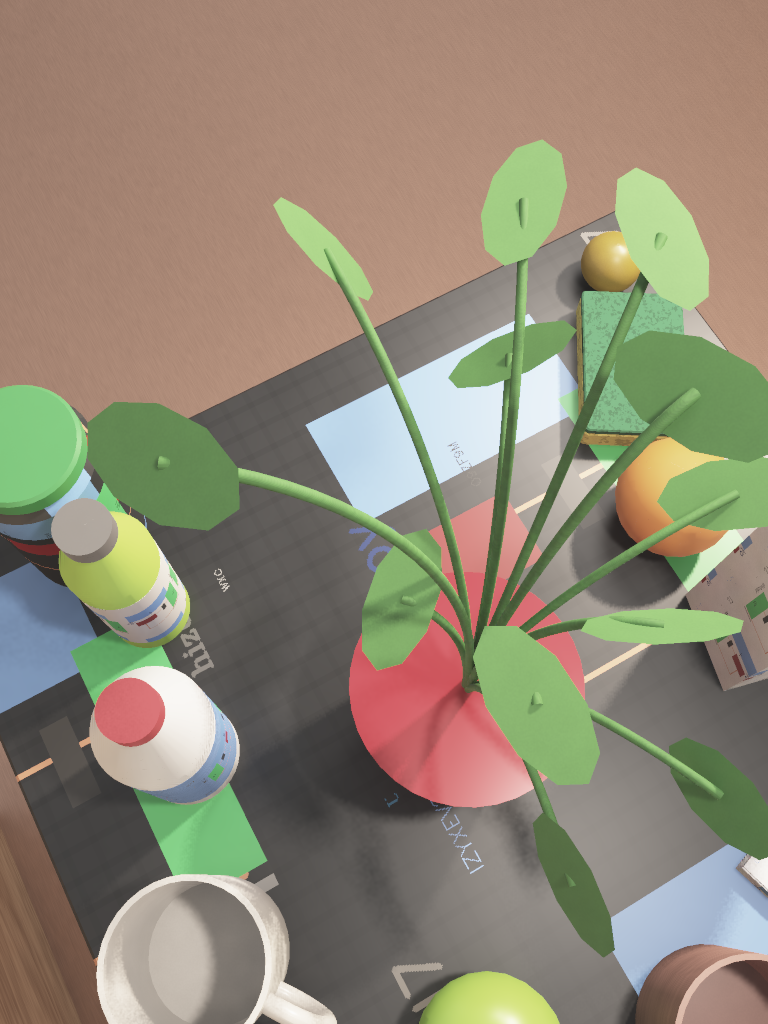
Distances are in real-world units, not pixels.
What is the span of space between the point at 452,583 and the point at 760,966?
0.900 ft

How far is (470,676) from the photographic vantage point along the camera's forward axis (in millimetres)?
495

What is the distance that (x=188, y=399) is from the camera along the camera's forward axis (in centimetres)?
162.7

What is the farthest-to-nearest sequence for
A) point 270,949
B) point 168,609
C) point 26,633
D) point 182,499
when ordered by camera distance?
point 26,633, point 168,609, point 270,949, point 182,499

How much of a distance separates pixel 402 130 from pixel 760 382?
1.661 metres

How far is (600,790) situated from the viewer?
0.620 meters

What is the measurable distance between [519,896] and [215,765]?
197 millimetres

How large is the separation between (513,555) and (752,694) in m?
0.172

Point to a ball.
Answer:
(608, 263)

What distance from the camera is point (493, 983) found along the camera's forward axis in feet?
1.749

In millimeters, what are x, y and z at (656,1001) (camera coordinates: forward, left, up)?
(546, -146, -262)

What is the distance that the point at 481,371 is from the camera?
1.448ft

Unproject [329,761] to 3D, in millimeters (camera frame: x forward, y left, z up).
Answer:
(625, 33, -153)

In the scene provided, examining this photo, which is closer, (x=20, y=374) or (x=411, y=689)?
(x=411, y=689)

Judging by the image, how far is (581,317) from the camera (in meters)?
0.708

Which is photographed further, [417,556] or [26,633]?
[26,633]

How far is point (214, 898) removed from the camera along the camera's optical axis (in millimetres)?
594

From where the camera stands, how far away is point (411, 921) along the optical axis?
594 mm
